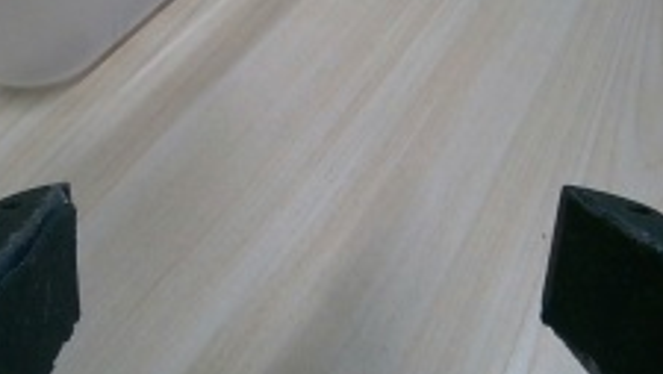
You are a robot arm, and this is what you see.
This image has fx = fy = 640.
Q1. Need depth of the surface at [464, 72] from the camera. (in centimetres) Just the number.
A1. 20.6

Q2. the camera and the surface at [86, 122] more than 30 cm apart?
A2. No

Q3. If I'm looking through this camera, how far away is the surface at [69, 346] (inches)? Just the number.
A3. 5.4

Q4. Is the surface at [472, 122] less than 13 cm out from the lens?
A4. No

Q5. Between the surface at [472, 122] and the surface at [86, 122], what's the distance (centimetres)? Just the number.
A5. 11.1

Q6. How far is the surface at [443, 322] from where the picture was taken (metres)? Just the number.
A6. 0.160

